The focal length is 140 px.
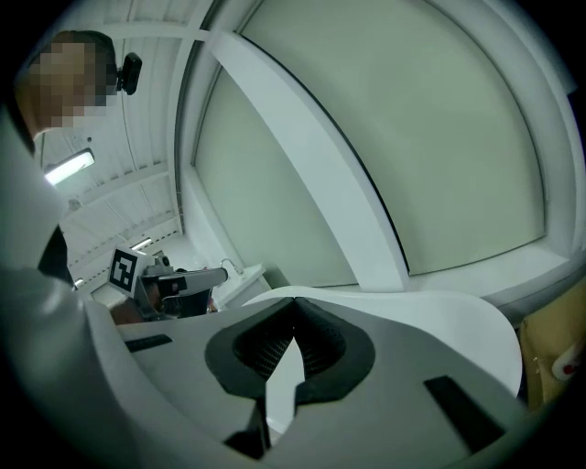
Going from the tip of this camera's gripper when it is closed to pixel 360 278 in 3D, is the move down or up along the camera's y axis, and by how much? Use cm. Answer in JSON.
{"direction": "down", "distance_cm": 18.5}

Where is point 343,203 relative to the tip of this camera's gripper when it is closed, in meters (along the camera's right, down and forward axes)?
(0.216, -0.165, 0.433)

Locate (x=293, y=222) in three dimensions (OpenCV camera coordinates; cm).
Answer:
(0.4, -6.5, 98.6)

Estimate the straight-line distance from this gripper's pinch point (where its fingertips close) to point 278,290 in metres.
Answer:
0.980

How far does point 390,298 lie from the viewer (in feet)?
1.680

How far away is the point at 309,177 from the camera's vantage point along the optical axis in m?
0.583

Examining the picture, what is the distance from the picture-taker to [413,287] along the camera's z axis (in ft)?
1.805

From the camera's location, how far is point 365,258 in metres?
0.578

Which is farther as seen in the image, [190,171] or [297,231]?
[190,171]

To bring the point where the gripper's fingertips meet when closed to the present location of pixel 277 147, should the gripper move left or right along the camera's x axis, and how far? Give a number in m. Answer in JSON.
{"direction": "left", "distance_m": 0.088}

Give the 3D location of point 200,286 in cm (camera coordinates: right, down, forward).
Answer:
(-14.5, 8.7, 18.6)

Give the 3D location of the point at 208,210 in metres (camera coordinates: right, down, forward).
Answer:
(-1.222, -0.302, 1.801)

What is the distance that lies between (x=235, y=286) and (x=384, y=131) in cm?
143.1

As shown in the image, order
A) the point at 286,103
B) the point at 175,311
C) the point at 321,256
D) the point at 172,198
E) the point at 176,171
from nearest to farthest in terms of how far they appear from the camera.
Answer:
1. the point at 175,311
2. the point at 286,103
3. the point at 321,256
4. the point at 176,171
5. the point at 172,198

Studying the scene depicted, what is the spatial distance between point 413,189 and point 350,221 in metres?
0.322

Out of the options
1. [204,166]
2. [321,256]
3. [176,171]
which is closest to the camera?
[321,256]

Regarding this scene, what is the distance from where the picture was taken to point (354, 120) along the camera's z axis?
1.605ft

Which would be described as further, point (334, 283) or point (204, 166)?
point (204, 166)

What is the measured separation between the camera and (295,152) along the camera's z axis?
566 mm

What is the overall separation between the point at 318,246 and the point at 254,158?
0.815 m

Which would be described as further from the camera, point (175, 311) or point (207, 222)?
point (207, 222)

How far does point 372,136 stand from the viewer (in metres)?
0.481

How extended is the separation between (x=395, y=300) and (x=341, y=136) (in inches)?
31.00

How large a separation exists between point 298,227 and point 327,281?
480mm

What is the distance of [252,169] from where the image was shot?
102.6 cm

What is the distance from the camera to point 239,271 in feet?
5.246

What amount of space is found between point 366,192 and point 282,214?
0.645 metres
